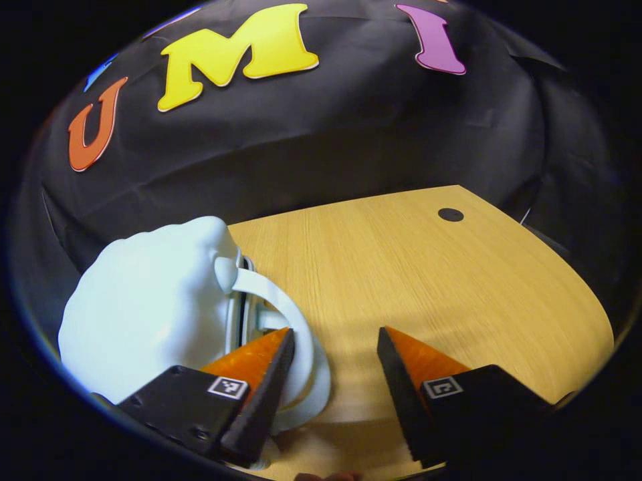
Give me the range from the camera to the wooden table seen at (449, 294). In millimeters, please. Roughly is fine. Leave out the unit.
224
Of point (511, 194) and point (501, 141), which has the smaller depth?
point (501, 141)
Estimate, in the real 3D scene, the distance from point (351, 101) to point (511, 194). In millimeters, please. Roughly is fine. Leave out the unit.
556
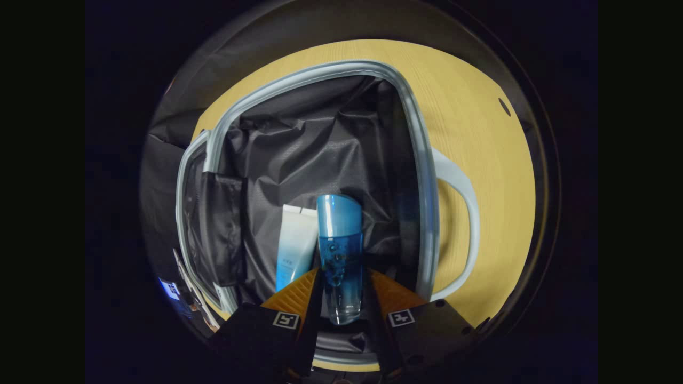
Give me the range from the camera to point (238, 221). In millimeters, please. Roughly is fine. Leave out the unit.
221
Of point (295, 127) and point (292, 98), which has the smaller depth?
point (292, 98)
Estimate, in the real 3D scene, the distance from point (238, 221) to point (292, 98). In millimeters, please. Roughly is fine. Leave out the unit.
195
